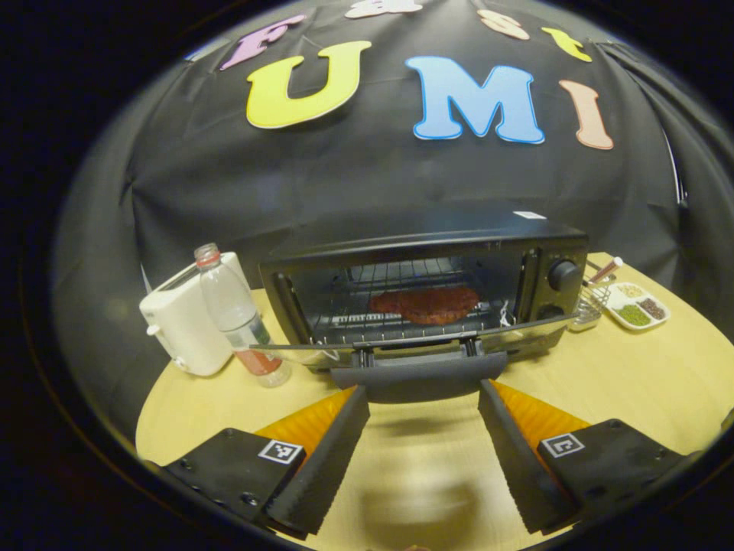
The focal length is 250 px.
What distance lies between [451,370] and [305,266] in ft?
0.52

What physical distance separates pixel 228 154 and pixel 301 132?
0.21 meters

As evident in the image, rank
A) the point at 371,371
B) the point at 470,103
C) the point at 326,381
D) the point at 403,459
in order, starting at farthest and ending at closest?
1. the point at 470,103
2. the point at 326,381
3. the point at 403,459
4. the point at 371,371

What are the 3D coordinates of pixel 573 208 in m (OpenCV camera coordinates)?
(0.571, -0.228, 0.485)

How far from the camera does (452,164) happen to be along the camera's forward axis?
1.619ft

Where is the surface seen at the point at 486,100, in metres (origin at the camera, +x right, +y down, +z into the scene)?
(0.264, -0.508, 0.407)

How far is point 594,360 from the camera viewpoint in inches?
7.69

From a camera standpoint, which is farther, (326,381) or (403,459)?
(326,381)

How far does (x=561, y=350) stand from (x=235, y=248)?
0.77 m

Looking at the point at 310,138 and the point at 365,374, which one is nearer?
the point at 365,374

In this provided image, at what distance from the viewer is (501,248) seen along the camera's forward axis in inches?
7.41

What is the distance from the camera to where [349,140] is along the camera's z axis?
0.49m

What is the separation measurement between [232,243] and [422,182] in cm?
53.2

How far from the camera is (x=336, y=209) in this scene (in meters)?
0.57

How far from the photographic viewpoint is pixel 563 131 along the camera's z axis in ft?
1.30

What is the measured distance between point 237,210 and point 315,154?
10.23 inches

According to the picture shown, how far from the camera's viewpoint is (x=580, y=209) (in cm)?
48.1

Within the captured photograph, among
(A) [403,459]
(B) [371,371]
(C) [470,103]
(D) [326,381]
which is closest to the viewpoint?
(B) [371,371]

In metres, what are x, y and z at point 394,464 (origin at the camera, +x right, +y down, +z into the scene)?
(0.013, 0.201, 0.165)

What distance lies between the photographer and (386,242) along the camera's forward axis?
0.21 meters

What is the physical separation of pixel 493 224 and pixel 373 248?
0.13 m

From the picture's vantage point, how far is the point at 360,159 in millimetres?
514

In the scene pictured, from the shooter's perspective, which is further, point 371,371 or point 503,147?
point 503,147
